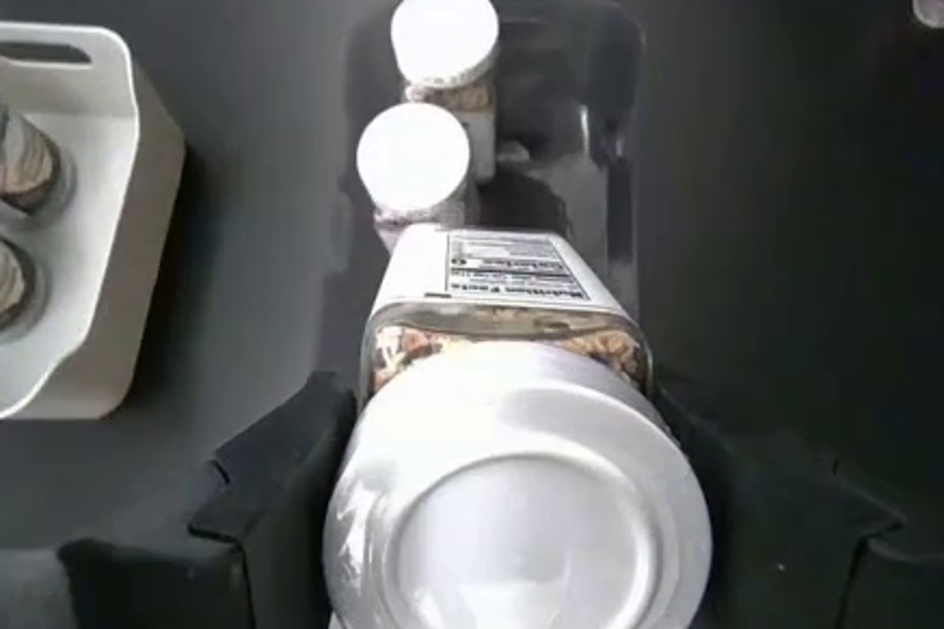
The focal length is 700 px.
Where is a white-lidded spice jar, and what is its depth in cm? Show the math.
Position in the image: (446, 24)
Edges: (405, 82), (493, 82)
Apparent size = 493 - 405 = 88 px
Real size ≈ 3.9 cm
Depth = focal length × real size / apparent size = 700 × 3.9 / 88 = 31.0 cm
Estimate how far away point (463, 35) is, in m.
0.293
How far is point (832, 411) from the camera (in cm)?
33.9
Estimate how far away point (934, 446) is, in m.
0.329
